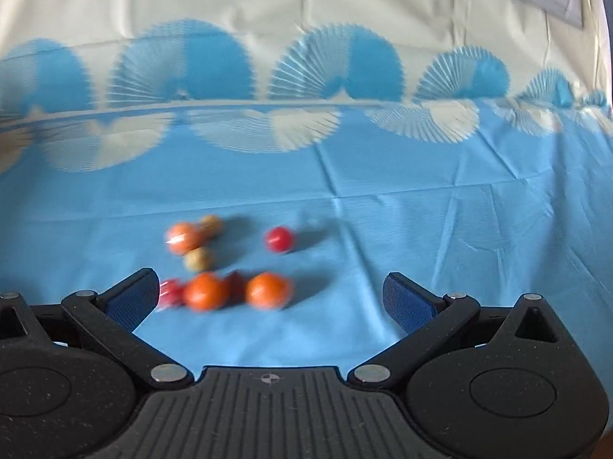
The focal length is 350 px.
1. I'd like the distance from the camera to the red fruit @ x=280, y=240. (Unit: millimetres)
358 millimetres.
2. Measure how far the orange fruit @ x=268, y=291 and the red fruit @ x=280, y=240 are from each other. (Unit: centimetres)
6.8 centimetres.
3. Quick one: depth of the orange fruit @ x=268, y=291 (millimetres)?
305 millimetres.
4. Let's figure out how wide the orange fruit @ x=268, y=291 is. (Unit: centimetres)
4.4 centimetres.
